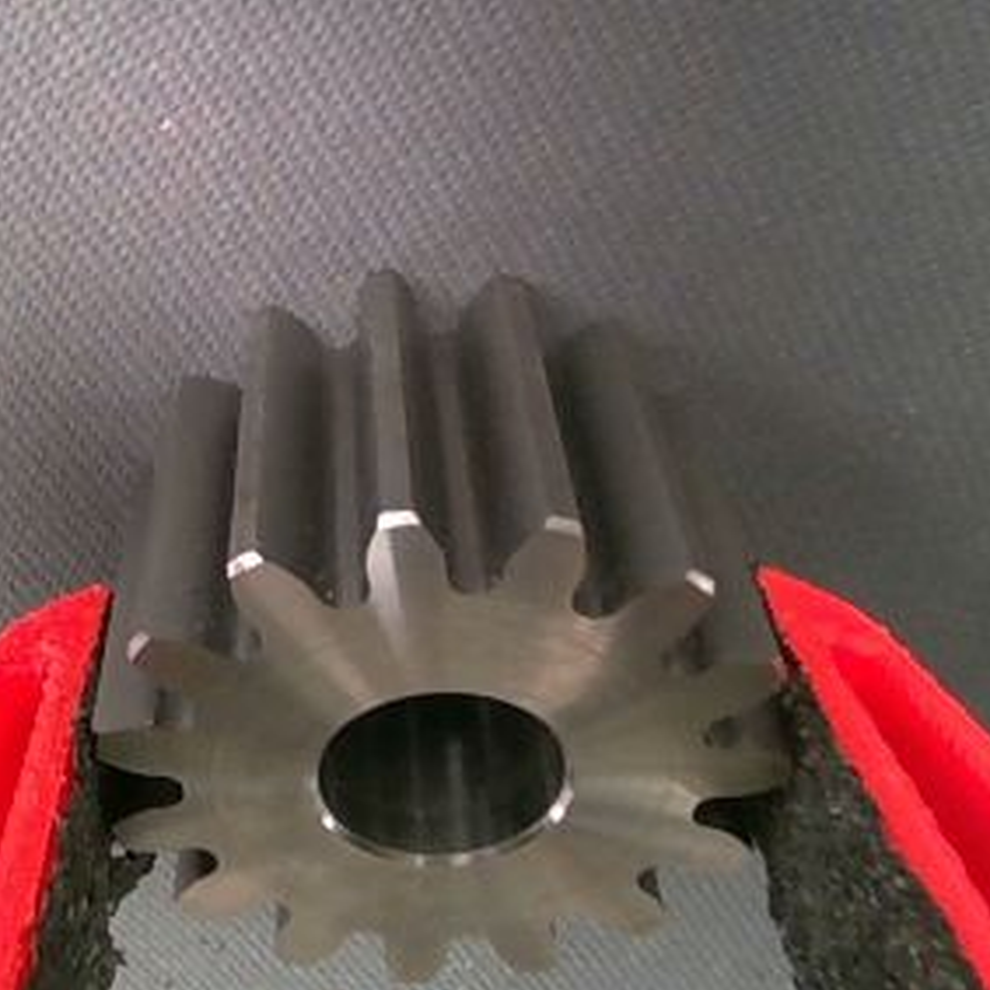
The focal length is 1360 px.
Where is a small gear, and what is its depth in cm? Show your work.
Position in the image: (554, 659)
Opposite edges: (98, 739), (730, 534)
Apparent size = sqrt((730 - 98)^2 + (739 - 534)^2) = 664 px
Actual size ≈ 4.0 cm
Distance = focal length * actual size / apparent size = 1360 * 4.0 / 664 = 8.2 cm
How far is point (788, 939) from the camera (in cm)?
8.3
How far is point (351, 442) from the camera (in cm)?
8.3
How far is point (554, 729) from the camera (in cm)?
7.8
